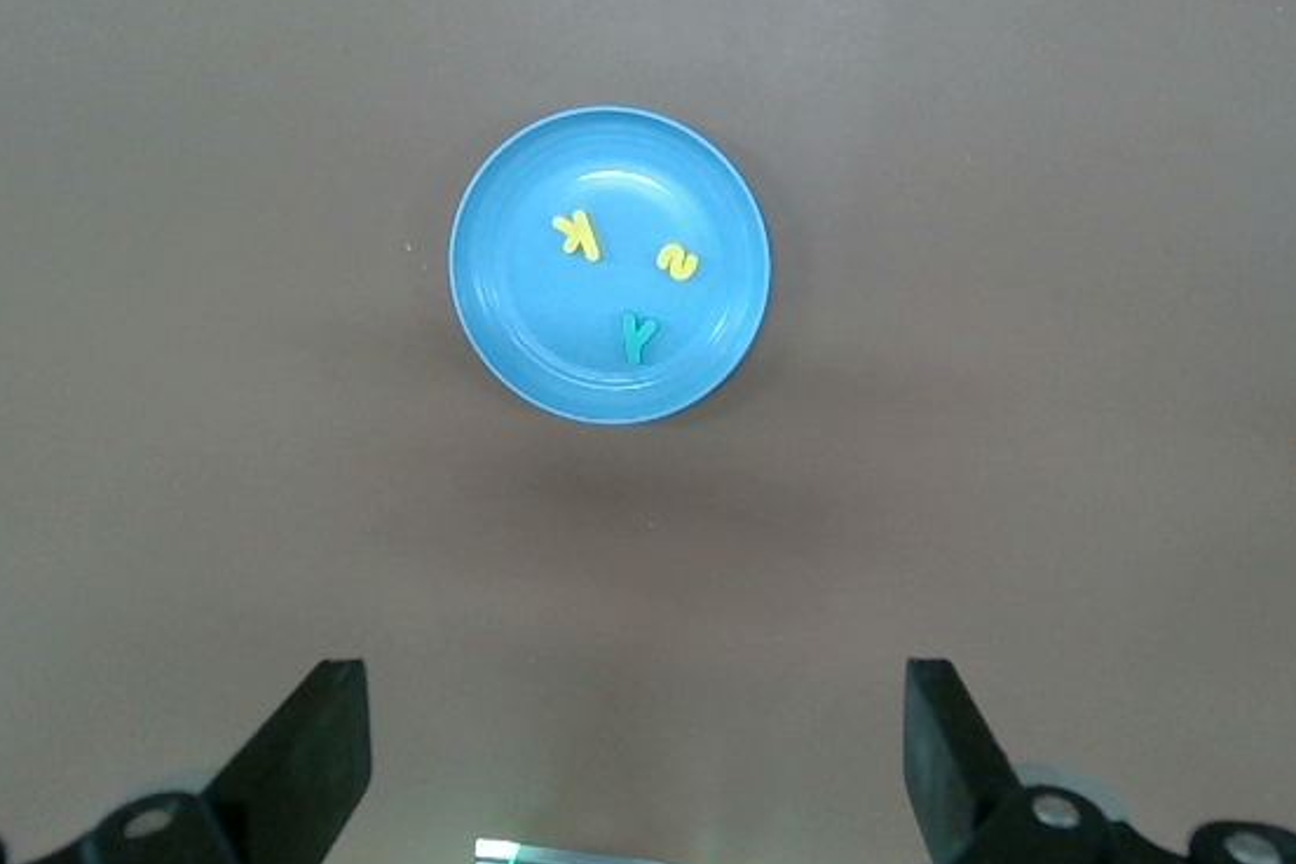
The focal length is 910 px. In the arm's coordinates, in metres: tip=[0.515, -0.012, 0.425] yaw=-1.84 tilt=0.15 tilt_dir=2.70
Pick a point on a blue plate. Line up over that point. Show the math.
Blue plate: pixel (608, 244)
Spot straight below the gripper: (696, 274)
Error right in the image: about -0.055 m
Error up in the image: about 0.020 m
Image right, in the arm's axes = (cos(yaw), sin(yaw)) = (cos(-1.84), sin(-1.84)) = (-0.266, -0.964)
Image up, in the arm's axes = (-sin(yaw), cos(yaw)) = (0.964, -0.266)
Move = error right * image right + error up * image up = -0.055 * (-0.266, -0.964) + 0.020 * (0.964, -0.266) = (0.034, 0.048) m
Goal = tip + move = (0.515, -0.012) + (0.034, 0.048) = (0.549, 0.036) m
Length of the move = sqrt(0.034^2 + 0.048^2) = 0.059 m
Already lined up (within 0.02 m)? 0.059 >= 0.02, so no
